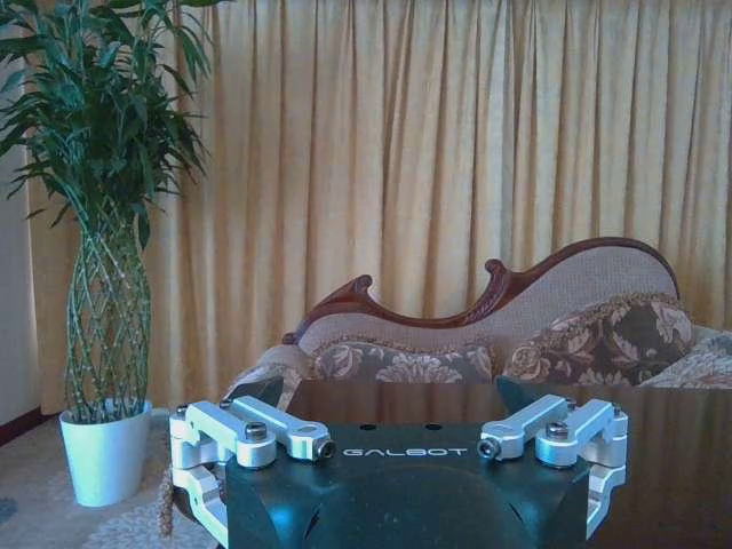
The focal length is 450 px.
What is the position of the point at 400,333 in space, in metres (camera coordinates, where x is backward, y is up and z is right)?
(-1.866, -0.220, 0.136)

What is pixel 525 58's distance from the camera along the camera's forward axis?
2.395m

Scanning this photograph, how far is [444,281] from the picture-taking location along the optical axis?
8.073 ft

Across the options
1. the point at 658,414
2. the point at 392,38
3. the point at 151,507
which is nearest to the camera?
the point at 658,414

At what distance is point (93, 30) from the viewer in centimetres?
174.7

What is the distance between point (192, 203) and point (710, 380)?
92.29 inches

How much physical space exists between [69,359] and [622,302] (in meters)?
2.094

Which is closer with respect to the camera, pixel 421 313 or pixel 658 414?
pixel 658 414

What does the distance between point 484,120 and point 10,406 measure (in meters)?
2.864

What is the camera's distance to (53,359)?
2451mm

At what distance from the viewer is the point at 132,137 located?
1.665 metres

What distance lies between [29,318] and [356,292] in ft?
6.029

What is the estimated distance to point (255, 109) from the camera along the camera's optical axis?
7.755 feet

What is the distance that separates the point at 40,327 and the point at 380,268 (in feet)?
6.151

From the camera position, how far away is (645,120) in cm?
241.7

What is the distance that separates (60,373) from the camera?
2452mm

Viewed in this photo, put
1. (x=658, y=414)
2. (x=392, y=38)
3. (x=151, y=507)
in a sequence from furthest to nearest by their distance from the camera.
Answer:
(x=392, y=38) > (x=151, y=507) > (x=658, y=414)

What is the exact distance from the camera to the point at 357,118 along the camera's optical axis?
2387mm

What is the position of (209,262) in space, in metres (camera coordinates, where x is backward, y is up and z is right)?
(-2.394, 0.094, -0.841)

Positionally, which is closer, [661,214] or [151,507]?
[151,507]

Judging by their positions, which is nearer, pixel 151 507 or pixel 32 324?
pixel 151 507

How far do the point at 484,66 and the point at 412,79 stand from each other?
38.2cm

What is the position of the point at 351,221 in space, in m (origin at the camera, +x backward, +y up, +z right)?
(-2.442, 0.318, -0.088)
